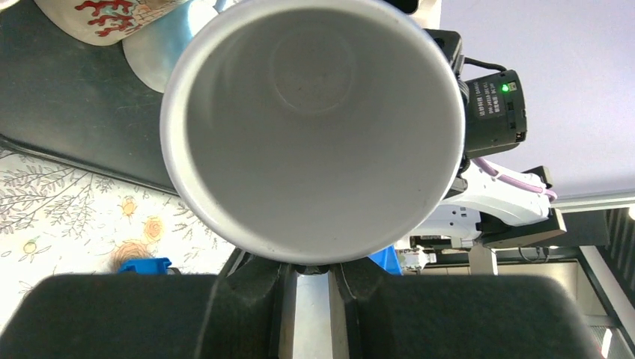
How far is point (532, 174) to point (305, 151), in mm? ~412 mm
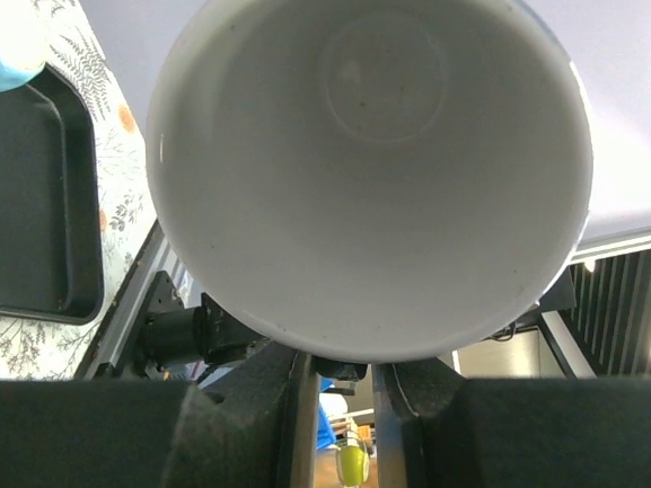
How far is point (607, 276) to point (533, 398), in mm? ~4168 mm
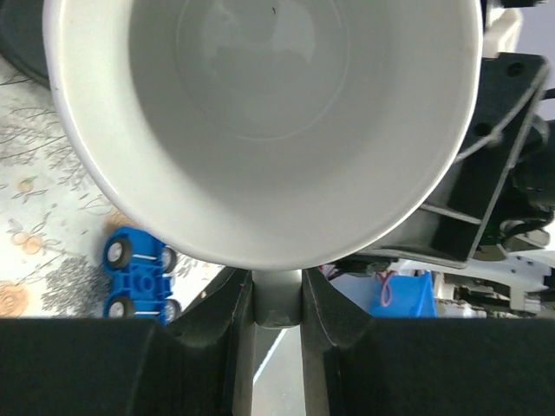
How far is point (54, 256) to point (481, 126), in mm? ~293 mm
